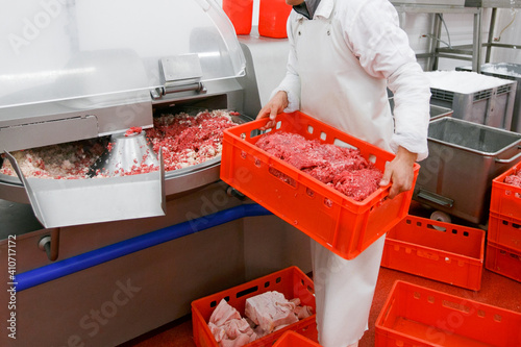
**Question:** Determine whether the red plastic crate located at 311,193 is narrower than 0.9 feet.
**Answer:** No

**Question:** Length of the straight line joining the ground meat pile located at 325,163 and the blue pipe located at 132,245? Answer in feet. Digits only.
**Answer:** 2.8

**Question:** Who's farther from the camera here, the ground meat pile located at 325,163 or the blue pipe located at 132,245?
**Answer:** blue pipe

